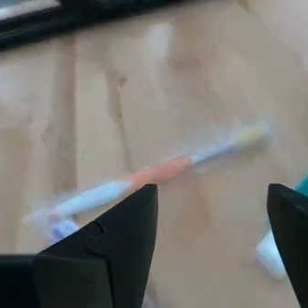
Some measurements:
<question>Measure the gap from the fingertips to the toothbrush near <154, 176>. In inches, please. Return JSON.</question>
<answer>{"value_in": 5.1}</answer>
